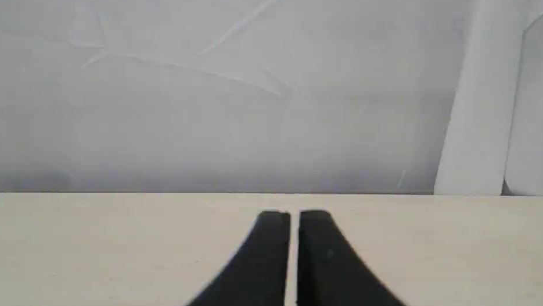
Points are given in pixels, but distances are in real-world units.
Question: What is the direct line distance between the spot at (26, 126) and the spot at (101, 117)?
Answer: roughly 10.1 centimeters

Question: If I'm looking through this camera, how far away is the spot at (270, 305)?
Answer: Estimated at 7.7 centimeters.

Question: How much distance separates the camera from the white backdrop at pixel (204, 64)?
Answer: Close to 69.8 centimeters.

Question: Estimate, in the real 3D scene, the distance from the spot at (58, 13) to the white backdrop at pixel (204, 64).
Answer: That's roughly 19.1 centimeters.

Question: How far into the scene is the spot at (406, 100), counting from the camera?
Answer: Its depth is about 72.9 centimeters.

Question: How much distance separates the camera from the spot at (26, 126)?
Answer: The camera is 71.6 centimeters from the spot at (26, 126).

